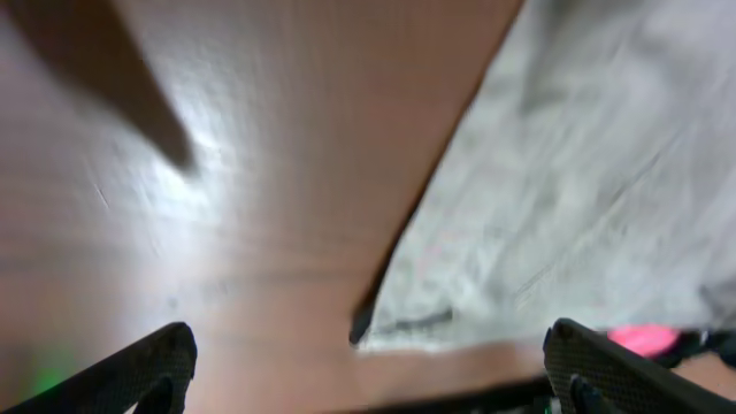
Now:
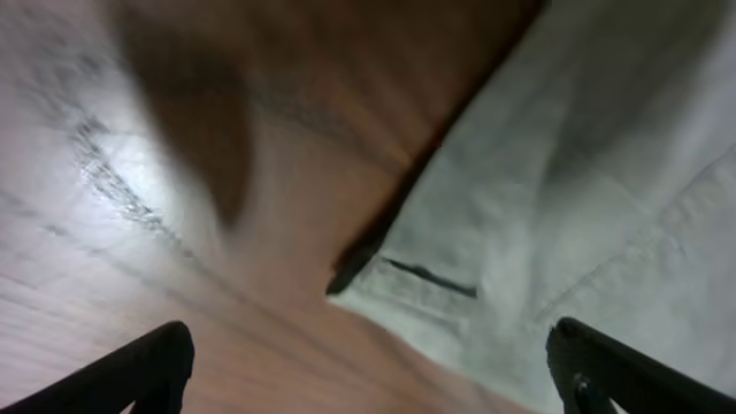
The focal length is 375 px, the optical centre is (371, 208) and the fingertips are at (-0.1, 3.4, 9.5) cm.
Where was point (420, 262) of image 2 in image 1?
[400, 319]
